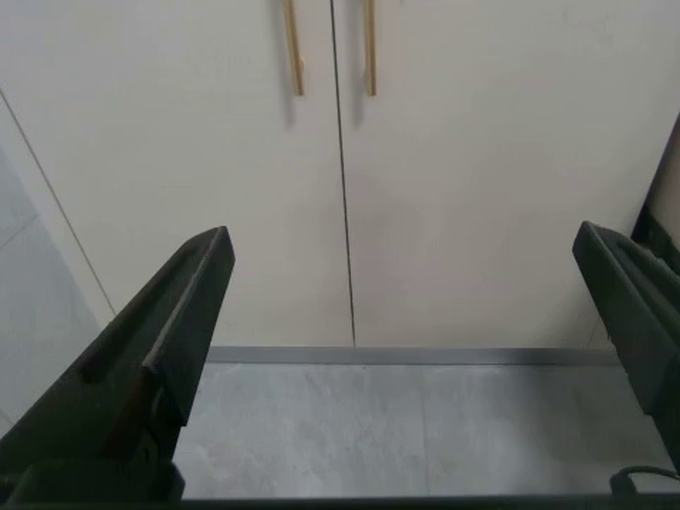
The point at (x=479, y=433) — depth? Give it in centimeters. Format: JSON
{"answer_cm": 74.7}

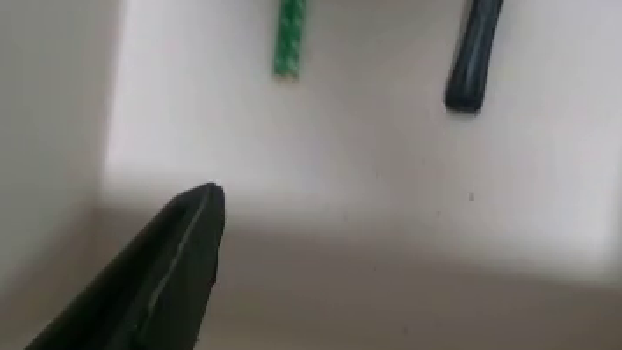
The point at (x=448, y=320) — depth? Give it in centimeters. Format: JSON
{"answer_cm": 31.9}

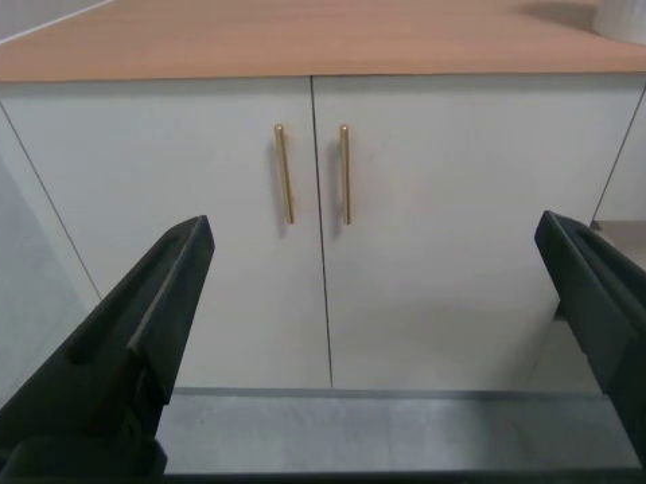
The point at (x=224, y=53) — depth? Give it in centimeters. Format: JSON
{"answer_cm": 50.9}

